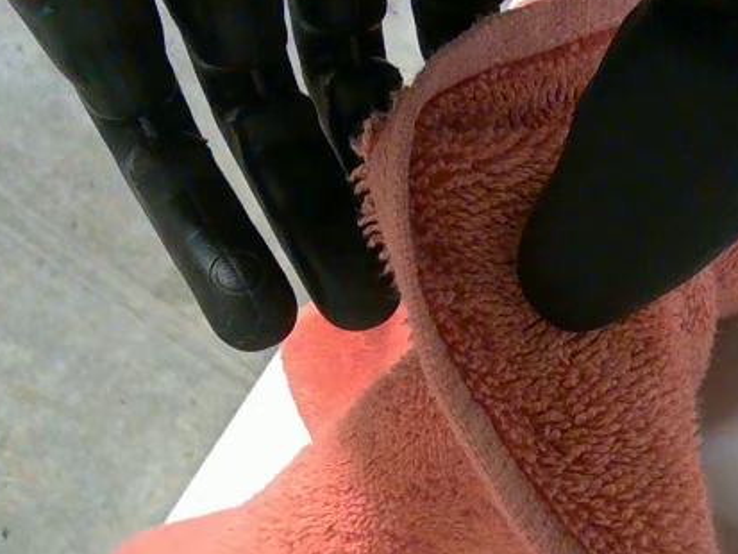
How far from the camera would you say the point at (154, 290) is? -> It's about 25.0 inches away.
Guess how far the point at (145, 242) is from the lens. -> 25.1 inches from the camera.
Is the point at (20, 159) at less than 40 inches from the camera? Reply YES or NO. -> YES.
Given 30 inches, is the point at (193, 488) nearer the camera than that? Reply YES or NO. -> YES.
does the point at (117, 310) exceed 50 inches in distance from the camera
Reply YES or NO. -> NO.
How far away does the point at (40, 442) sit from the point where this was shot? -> The depth is 22.8 inches.
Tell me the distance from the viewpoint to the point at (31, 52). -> The camera is 24.4 inches from the point at (31, 52).
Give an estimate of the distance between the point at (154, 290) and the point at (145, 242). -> Straight line: 1.7 inches.
